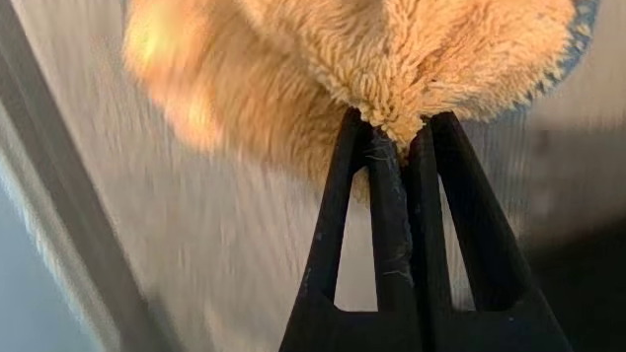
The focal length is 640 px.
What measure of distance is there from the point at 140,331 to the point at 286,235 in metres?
0.187

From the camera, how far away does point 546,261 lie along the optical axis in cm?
57.6

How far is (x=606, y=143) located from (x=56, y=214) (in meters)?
0.449

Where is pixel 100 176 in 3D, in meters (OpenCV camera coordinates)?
(-0.185, 0.000, 0.569)

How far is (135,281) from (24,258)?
158mm

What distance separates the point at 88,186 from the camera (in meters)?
0.568

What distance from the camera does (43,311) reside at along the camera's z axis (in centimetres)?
52.4

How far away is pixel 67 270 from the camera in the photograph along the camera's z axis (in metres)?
0.549

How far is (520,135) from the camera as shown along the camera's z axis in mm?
523

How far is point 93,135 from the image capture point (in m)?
0.542

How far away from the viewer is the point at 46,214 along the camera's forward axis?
515 millimetres

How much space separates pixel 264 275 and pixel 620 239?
1.071ft

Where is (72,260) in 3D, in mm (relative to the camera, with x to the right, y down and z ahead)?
(-200, 70, 548)

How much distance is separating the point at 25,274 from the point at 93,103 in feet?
0.464

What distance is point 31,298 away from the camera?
20.09 inches

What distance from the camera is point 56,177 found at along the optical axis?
522 millimetres

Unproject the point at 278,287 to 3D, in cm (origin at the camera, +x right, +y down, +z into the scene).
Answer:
(-3.4, 11.0, 64.3)

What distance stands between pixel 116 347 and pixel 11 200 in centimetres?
19.6
